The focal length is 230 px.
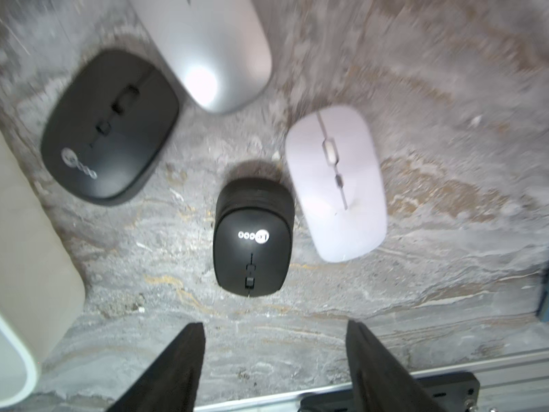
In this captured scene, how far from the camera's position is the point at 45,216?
0.176m

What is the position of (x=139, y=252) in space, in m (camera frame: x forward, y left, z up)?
(0.197, 0.114, -0.037)

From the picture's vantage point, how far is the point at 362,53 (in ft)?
0.480

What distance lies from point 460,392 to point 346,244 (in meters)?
0.244

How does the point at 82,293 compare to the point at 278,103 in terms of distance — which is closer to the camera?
the point at 278,103

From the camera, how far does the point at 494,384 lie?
26.7 cm

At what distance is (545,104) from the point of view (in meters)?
0.160

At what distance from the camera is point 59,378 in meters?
0.251

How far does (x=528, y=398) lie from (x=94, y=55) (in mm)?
536

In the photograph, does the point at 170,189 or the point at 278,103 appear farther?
the point at 170,189

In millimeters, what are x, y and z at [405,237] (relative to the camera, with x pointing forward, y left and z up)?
(197, -112, -25)

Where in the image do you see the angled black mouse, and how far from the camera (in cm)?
(109, 128), 13.6 cm

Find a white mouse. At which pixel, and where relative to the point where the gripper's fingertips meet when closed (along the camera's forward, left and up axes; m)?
(336, 185), offset (0.057, -0.039, 0.062)

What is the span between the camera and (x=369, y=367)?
0.077m

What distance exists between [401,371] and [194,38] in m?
0.164

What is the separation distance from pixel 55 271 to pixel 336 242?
0.210 m

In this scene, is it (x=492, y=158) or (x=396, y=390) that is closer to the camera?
(x=396, y=390)

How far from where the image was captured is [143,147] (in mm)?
144

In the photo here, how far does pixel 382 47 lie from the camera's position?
14.5cm
